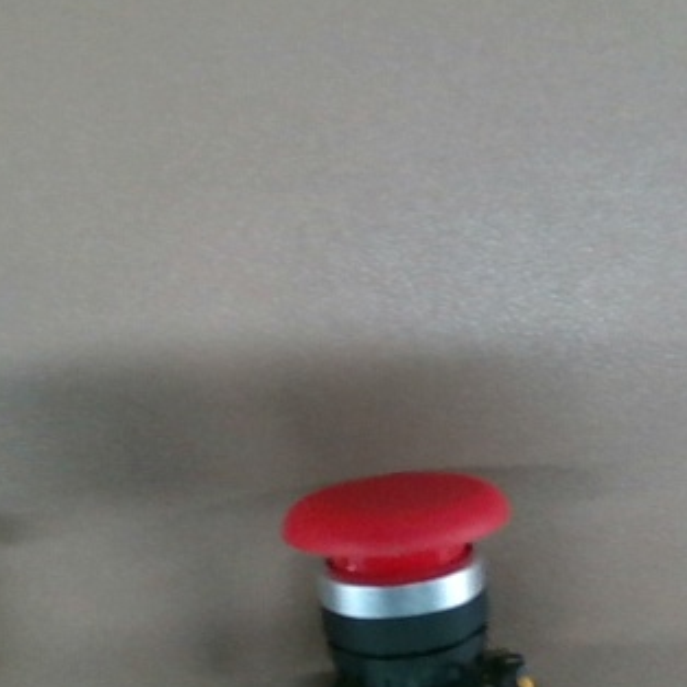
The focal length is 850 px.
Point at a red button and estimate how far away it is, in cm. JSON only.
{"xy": [386, 530], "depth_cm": 13.9}
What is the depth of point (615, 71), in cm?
15.8
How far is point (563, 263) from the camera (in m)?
0.162
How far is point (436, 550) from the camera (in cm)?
14.3
